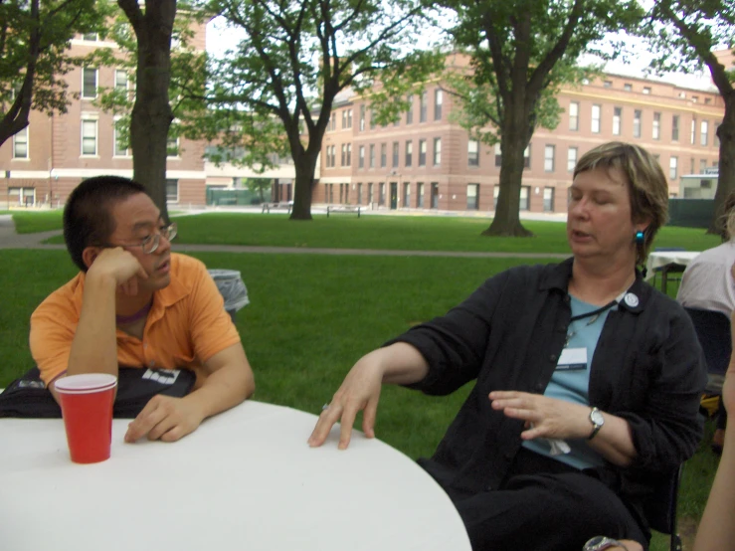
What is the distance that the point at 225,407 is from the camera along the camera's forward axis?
2039 millimetres

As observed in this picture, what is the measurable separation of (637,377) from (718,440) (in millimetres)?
2298

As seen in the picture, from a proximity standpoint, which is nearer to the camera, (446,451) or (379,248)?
(446,451)

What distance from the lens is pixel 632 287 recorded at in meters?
2.12

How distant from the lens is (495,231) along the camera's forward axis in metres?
21.7

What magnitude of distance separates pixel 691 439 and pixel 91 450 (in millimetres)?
1501

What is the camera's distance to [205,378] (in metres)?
2.42

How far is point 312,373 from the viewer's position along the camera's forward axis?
516 cm

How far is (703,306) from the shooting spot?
11.3 ft

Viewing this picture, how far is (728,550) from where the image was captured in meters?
1.36

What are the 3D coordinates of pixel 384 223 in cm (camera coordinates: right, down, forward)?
(68, -210, 2969)

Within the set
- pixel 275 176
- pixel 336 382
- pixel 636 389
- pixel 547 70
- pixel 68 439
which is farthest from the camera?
pixel 275 176

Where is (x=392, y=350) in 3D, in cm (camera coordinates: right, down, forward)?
(7, 21, 202)

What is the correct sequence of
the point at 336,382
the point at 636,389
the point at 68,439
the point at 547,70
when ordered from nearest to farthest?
the point at 68,439
the point at 636,389
the point at 336,382
the point at 547,70

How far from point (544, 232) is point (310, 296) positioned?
17.3 metres

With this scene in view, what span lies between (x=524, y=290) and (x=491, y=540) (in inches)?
31.8

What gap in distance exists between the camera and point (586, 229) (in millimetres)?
2172

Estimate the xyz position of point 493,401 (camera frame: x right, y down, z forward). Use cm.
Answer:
(30, 30, 174)

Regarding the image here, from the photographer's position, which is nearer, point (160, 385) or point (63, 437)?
point (63, 437)

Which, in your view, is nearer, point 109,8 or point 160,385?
point 160,385

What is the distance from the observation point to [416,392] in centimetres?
479

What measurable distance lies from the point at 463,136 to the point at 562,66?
66.7 feet

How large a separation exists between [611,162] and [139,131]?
37.4 ft
